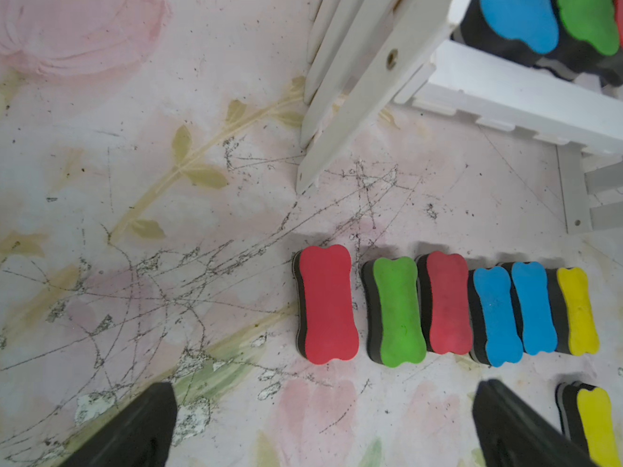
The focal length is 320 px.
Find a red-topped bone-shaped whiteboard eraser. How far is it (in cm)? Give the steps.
Position in the image: (326, 338)
Opposite edges: (299, 306), (352, 303)
Size in pixels = sqrt((352 - 299)**2 + (306 - 303)**2) = 53 px
True size ~ 3.6 cm
Depth = focal length * true size / size in pixels = 320 * 3.6 / 53 = 21.7 cm
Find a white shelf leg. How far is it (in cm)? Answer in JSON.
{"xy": [432, 16], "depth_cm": 9.2}
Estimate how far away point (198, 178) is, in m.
0.220
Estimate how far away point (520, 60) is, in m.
0.129
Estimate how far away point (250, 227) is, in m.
0.225
